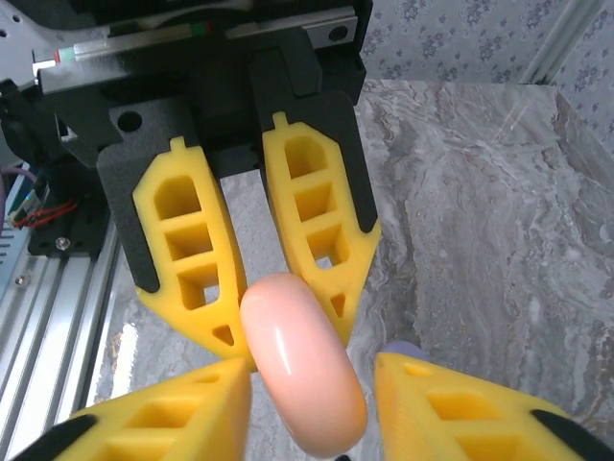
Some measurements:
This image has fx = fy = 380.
distance camera to pixel (175, 421): 73 mm
distance camera to pixel (100, 100): 102 mm
distance camera to pixel (204, 190): 95 mm
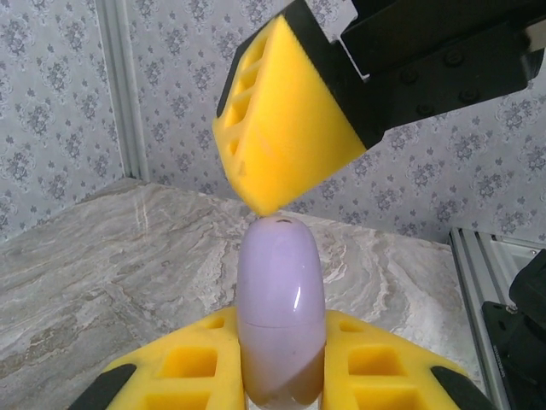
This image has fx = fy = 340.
distance camera to pixel (238, 176): 88 mm
distance camera to pixel (475, 54): 106 mm
distance camera to pixel (500, 253): 588 mm
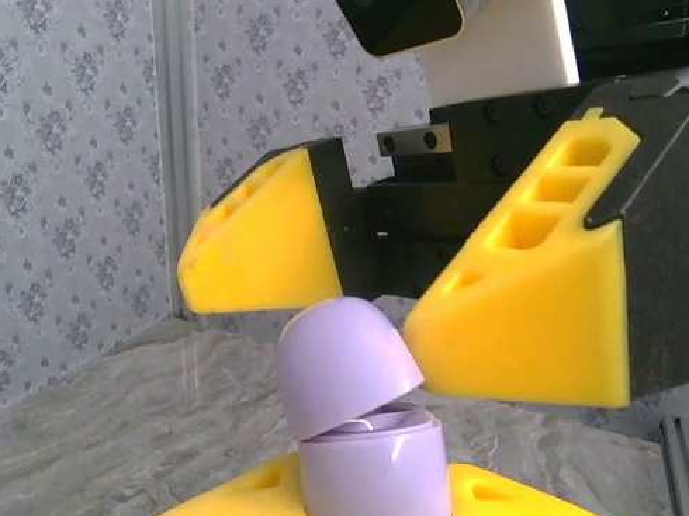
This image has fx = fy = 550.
distance camera to pixel (232, 262): 175 mm
distance camera to pixel (93, 220): 745 mm
distance camera to pixel (329, 311): 81 mm
